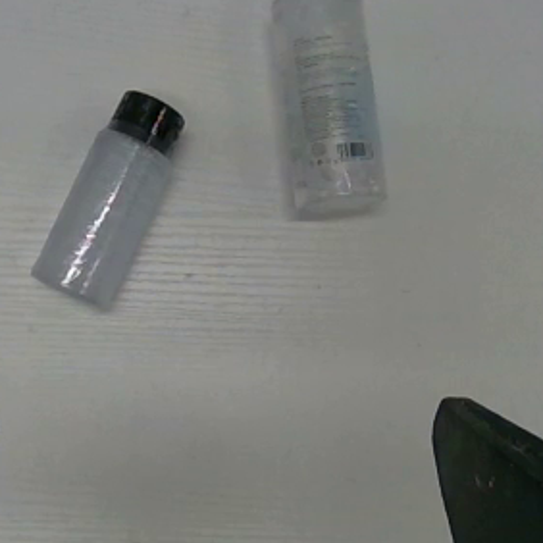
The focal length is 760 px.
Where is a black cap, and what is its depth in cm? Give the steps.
Position in the image: (143, 118)
Endpoints: (119, 106), (178, 135)
Apparent span = sqrt((178 - 119)^2 + (135 - 106)^2) = 66 px
Actual span ≈ 2.7 cm
Depth = focal length * actual span / apparent span = 760 * 2.7 / 66 = 31.1 cm
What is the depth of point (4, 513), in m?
0.331
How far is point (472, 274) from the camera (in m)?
0.357
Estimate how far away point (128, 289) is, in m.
0.341
